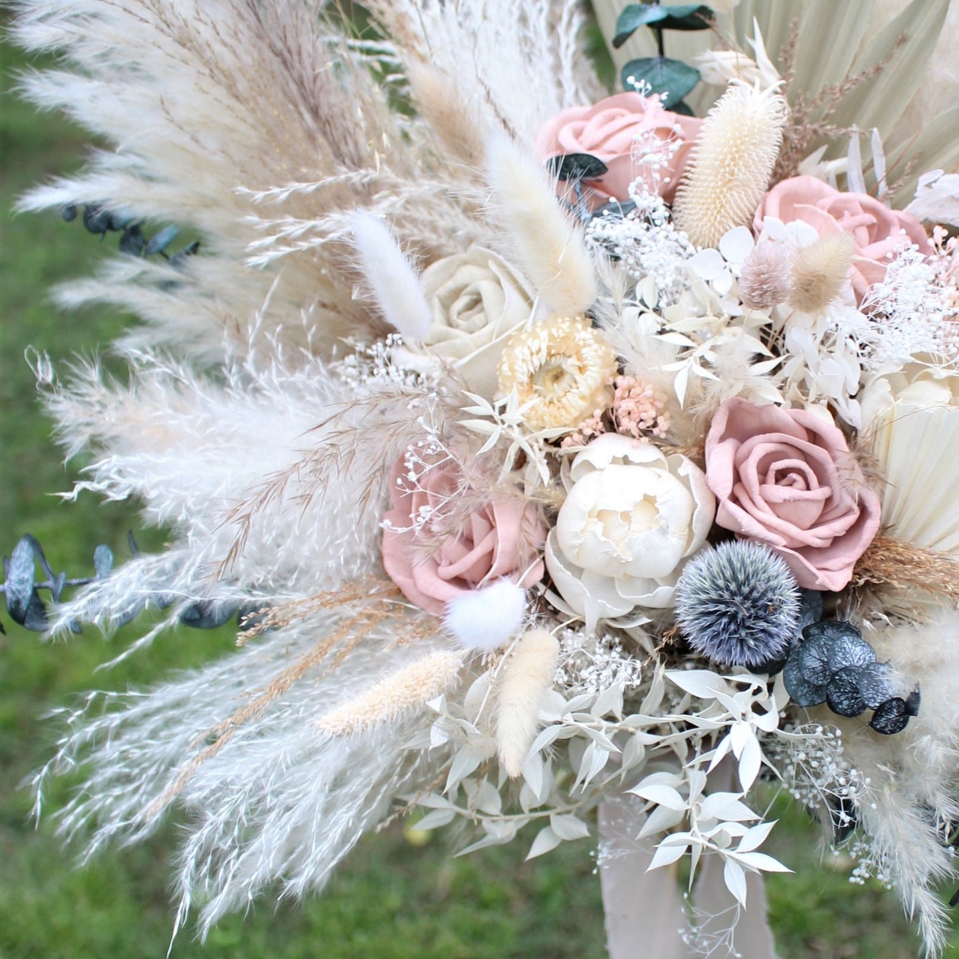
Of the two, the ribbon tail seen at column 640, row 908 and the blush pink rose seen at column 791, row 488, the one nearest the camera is the blush pink rose.
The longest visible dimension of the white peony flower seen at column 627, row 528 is 67 millimeters.
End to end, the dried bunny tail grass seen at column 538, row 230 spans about 67 millimeters.
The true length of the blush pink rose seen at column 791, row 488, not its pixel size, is 73 millimeters.
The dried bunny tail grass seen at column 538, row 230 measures 22 millimeters across.
